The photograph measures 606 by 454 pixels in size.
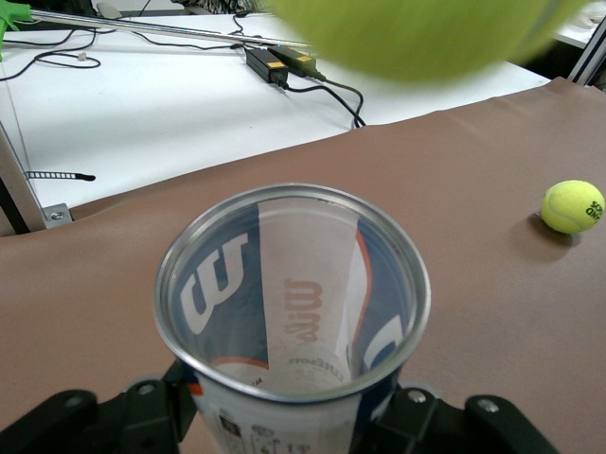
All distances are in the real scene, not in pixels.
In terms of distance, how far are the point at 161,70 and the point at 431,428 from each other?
0.760 meters

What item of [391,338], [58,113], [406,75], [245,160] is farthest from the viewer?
[58,113]

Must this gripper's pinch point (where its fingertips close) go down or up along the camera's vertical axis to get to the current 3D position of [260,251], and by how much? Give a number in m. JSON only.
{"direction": "up", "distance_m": 0.054}

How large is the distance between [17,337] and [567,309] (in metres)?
0.501

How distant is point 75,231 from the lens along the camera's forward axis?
355 millimetres

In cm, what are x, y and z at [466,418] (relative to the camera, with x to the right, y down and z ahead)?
(4.5, 5.3, 10.3)

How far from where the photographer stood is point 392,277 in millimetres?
133

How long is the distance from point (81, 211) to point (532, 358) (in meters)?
0.474

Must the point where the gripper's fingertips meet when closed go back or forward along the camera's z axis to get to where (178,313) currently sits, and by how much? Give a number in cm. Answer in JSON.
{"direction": "back", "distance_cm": 4.9}

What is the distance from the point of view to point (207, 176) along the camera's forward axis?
45.9 centimetres

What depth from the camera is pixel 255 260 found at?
15.1 cm

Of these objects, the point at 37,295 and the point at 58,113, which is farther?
the point at 58,113

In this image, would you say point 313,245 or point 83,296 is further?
point 83,296

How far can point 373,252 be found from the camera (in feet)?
0.456

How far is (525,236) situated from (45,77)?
77.9 centimetres

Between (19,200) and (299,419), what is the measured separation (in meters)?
0.359

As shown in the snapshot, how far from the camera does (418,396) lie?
0.367 feet

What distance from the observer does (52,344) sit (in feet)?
0.907

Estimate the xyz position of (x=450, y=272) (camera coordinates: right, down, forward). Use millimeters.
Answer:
(155, 45, 393)

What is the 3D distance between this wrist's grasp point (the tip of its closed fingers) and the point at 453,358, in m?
0.213

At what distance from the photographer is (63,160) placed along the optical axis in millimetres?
464

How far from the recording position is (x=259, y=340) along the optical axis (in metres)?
0.170

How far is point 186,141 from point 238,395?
1.628ft

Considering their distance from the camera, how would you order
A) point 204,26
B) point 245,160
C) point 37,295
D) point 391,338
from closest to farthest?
point 391,338 → point 37,295 → point 245,160 → point 204,26

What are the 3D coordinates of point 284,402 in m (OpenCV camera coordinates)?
(-0.005, 0.042, 0.089)

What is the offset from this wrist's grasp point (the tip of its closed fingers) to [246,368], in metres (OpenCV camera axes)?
(-0.017, 0.001, 0.003)

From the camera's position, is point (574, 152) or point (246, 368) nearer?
point (246, 368)
